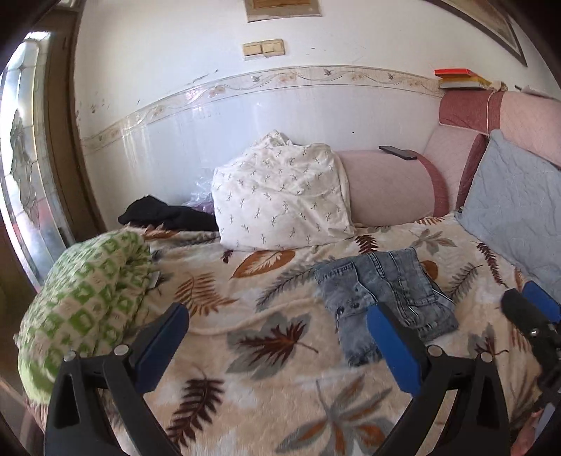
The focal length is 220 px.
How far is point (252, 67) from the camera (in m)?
0.68
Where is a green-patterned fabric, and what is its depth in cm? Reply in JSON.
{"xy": [102, 288], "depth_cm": 29.8}
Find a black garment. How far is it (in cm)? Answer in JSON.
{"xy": [147, 211], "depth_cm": 70.8}
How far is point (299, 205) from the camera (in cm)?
55.4
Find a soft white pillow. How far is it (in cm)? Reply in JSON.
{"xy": [277, 196], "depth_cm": 56.2}
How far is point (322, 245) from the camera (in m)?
0.58
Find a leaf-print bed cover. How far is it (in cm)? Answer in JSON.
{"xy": [258, 377], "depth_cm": 27.7}
